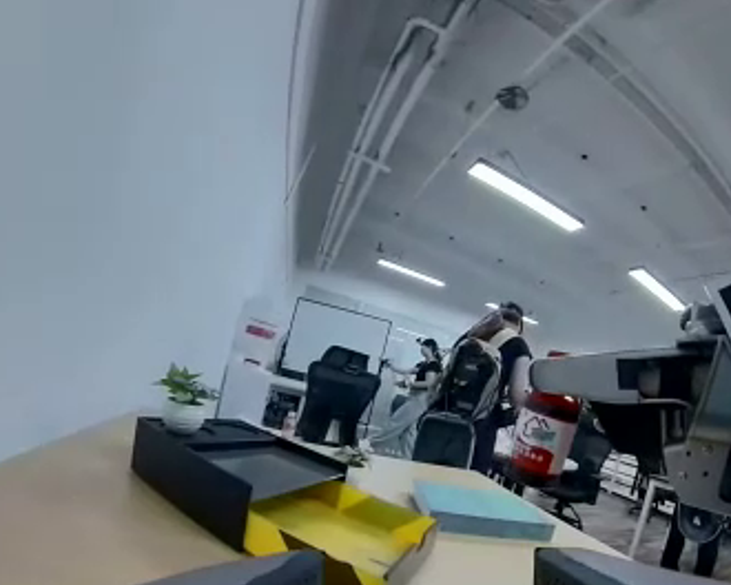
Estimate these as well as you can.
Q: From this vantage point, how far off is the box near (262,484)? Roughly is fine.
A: 0.4 m
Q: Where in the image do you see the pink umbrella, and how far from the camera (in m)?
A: can't see any pink umbrella
